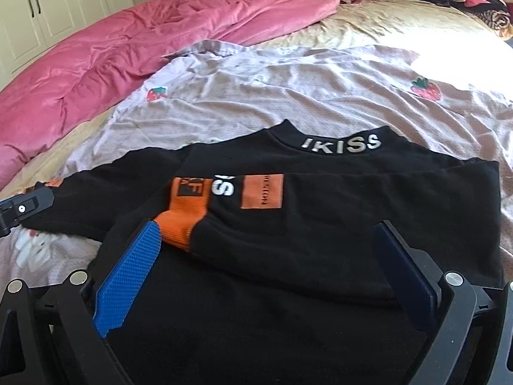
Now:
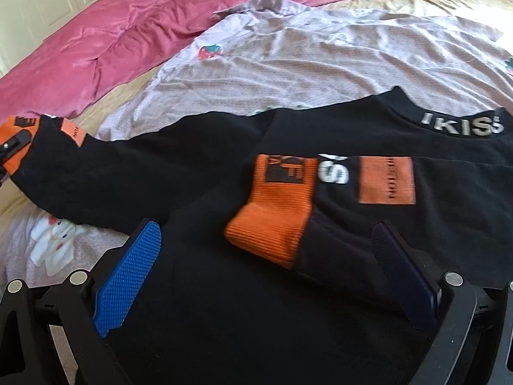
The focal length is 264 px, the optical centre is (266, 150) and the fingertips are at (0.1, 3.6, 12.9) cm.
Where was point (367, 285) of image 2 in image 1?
[233, 260]
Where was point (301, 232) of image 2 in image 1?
[193, 227]
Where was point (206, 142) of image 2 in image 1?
[142, 170]
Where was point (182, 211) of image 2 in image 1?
[123, 218]
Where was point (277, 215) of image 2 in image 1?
[183, 217]
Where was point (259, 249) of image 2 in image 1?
[170, 240]
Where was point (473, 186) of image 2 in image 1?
[333, 193]
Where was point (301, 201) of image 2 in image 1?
[199, 208]
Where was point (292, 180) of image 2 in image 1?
[194, 194]
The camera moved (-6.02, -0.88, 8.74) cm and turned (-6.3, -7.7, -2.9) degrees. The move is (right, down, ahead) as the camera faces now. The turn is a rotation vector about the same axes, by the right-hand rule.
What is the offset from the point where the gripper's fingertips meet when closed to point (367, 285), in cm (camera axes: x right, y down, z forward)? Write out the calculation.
Same point in image 1: (233, 260)
Lens distortion: too large to triangulate
Depth ≈ 12.6 cm
Right of the camera ≈ 5.7 cm
Down from the camera ≈ 7.6 cm
Offset = (right, down, depth) - fingertips = (5.7, 7.6, 12.6) - (0.1, 3.6, 12.9) = (5.6, 4.0, -0.3) cm
Between the fingers? no
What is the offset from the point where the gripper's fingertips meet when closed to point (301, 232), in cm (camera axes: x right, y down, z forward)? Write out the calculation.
Same point in image 1: (193, 227)
Lens distortion: too large to triangulate
Depth ≈ 15.7 cm
Right of the camera ≈ 2.2 cm
Down from the camera ≈ 5.1 cm
Offset = (right, down, depth) - fingertips = (2.2, 5.1, 15.7) - (0.1, 3.6, 12.9) = (2.1, 1.5, 2.8) cm
Between the fingers? no
